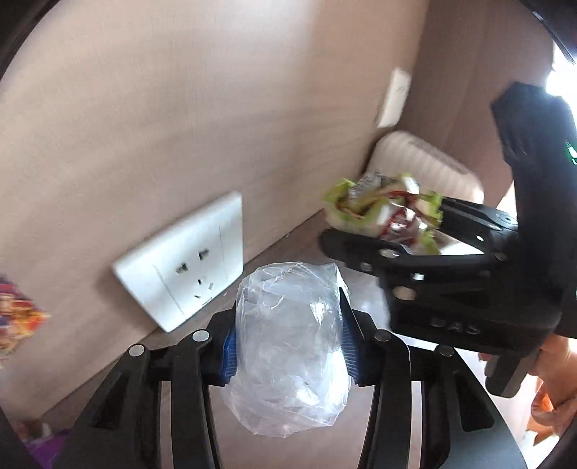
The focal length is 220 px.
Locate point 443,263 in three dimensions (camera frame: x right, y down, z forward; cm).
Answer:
(5.6, 0.8, 6.6)

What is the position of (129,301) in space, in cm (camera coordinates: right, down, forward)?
(-9.3, 3.5, 10.3)

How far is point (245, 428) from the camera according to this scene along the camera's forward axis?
0.360 ft

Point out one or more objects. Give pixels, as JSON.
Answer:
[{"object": "crumpled clear plastic bag", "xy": [289, 339]}]

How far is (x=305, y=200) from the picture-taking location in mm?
202

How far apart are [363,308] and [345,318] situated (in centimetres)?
10.9

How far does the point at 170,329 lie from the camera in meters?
0.136

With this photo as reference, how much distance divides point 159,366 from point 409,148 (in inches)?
12.49

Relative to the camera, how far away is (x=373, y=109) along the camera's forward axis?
0.192 m

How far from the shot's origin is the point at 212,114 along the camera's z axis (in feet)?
0.271

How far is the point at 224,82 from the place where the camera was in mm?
75

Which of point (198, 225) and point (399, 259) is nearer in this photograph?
point (399, 259)

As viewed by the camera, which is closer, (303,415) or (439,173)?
(303,415)

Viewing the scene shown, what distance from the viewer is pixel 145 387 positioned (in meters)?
0.049

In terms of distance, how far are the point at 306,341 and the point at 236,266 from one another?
0.092 meters

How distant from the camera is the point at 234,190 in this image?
0.408ft

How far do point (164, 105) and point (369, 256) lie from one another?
109 millimetres

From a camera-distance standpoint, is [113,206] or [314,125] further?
[314,125]
